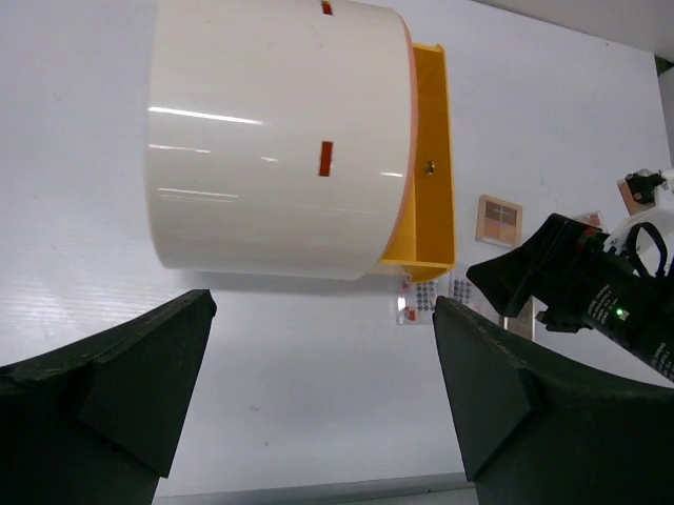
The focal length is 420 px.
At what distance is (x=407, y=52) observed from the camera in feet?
0.93

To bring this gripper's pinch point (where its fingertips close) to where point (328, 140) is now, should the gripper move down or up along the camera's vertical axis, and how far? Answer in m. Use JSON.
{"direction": "up", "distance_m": 0.090}

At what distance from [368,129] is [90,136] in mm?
353

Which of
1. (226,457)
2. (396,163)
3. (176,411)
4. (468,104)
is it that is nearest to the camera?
(176,411)

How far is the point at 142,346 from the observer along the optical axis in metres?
0.10

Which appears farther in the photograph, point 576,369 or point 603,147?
point 603,147

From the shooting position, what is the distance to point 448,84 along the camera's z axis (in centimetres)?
39.9

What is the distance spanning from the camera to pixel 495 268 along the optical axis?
401 mm

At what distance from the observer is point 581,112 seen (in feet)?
2.27

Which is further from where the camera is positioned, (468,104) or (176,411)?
(468,104)

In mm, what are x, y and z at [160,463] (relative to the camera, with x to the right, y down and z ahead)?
(-46, 54, 108)

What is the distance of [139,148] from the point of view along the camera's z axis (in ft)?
1.53

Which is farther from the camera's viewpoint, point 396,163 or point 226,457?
point 226,457

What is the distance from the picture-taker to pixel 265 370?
0.46 m

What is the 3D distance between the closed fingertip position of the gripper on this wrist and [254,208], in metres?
0.14

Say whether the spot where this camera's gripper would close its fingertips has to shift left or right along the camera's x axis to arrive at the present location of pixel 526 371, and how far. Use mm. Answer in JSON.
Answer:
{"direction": "right", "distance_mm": 44}

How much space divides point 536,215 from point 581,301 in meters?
0.30

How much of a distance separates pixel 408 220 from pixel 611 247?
18.3 centimetres

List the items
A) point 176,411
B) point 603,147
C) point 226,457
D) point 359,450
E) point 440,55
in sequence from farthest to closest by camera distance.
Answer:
point 603,147
point 359,450
point 226,457
point 440,55
point 176,411

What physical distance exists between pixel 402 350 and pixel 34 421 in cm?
47.8

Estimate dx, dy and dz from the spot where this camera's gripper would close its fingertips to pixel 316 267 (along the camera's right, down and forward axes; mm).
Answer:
(-10, -8, 181)

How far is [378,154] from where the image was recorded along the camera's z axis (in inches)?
10.62

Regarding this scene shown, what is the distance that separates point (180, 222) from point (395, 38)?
193 mm

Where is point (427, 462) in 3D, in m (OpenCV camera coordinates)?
(0.108, 0.248, 0.494)

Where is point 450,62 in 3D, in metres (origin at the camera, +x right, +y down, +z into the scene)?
(0.173, -0.297, 0.628)

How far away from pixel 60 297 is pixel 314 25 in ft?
1.18

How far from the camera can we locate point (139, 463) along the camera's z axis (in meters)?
0.10
